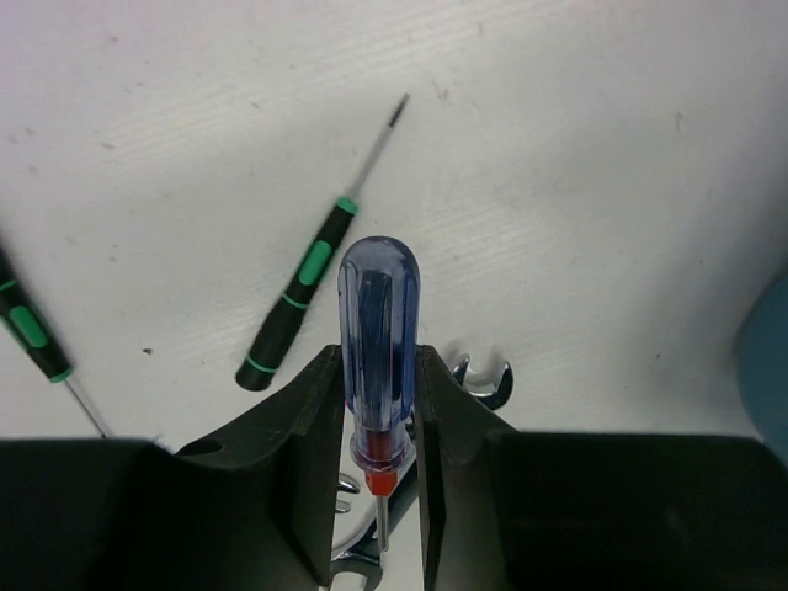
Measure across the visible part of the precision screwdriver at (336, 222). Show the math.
Real size ≈ 14.9 cm
Edge pixels: (247, 388), (406, 93)
Size in the image = √((406 - 247)² + (388 - 93)²) = 335 px
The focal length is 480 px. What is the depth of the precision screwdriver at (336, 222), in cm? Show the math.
Depth = focal length × real size / size in the image = 480 × 14.9 / 335 = 21.3 cm
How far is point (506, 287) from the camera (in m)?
0.23
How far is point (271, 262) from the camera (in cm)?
21.6
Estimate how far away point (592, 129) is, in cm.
20.1
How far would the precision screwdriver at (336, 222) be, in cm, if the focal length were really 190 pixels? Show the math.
Depth = focal length × real size / size in the image = 190 × 14.9 / 335 = 8.5 cm
